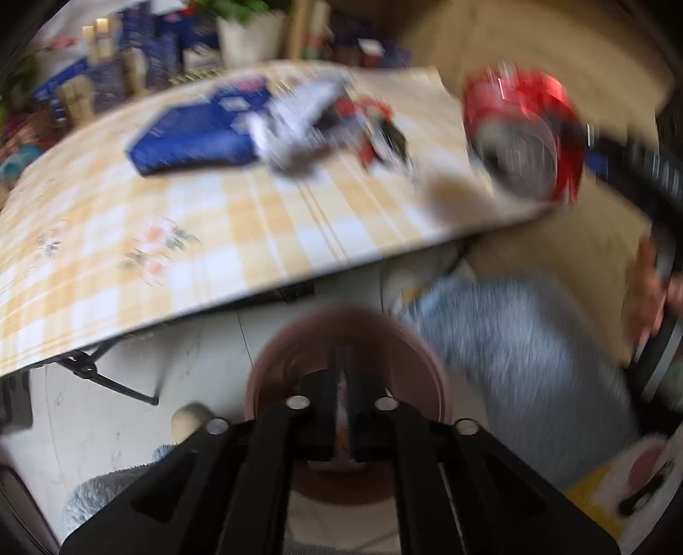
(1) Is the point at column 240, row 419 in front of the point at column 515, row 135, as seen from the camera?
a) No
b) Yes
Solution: a
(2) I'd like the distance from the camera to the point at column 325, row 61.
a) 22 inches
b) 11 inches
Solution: a
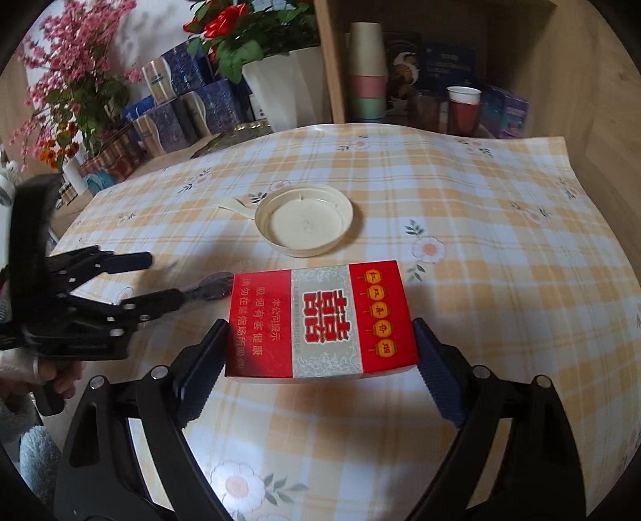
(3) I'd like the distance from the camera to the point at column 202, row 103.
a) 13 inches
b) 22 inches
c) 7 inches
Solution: b
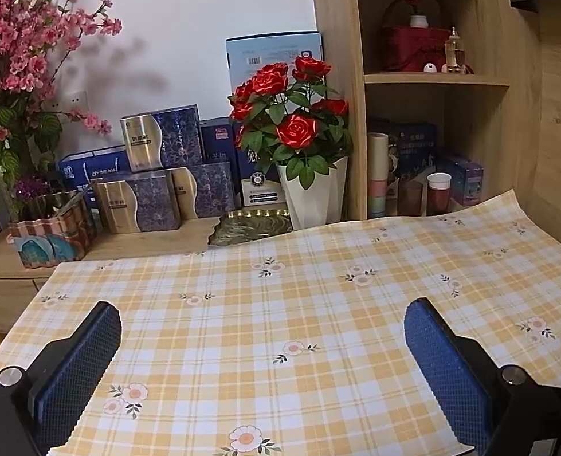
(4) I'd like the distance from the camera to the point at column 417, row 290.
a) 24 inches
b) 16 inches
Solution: a
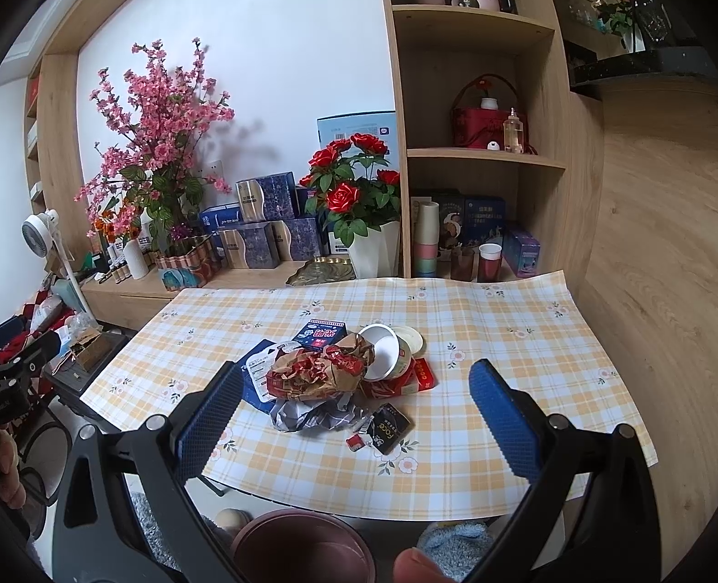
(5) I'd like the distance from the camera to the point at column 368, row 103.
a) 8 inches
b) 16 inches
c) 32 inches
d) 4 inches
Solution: c
